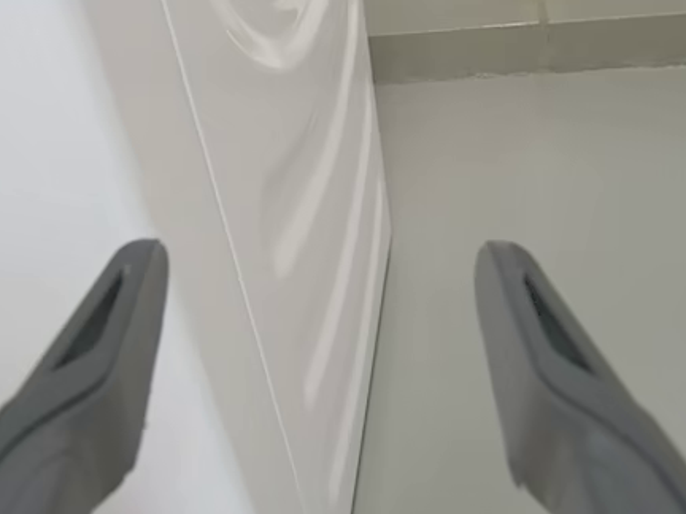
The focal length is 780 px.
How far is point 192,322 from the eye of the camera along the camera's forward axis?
0.28m

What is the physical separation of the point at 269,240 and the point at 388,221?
41.2 centimetres

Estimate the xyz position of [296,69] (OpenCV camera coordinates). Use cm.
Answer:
(-2.5, -10.0, 40.9)

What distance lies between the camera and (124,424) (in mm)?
84

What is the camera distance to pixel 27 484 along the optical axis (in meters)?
0.07

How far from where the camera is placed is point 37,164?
0.23 m

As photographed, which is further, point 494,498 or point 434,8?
point 434,8

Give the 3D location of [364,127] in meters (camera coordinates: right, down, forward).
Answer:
(0.017, -0.102, 0.616)

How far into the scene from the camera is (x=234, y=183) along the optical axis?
31.5 cm

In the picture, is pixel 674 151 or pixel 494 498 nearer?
pixel 494 498

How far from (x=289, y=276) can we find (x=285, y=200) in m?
0.04

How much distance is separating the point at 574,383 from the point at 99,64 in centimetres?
17.2

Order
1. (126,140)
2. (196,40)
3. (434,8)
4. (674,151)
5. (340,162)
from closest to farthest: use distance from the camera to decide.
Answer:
(126,140), (196,40), (340,162), (674,151), (434,8)

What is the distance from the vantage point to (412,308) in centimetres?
71.9

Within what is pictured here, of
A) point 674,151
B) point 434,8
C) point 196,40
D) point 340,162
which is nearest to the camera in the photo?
point 196,40

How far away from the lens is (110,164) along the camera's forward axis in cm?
23.0

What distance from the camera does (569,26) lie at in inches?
36.80

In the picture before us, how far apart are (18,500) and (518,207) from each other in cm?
76.6

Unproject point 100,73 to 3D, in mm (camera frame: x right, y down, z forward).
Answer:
(-68, -51, 212)

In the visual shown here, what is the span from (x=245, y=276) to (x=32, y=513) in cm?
26.7

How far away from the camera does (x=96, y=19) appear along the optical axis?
8.14 inches

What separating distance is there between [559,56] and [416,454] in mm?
565
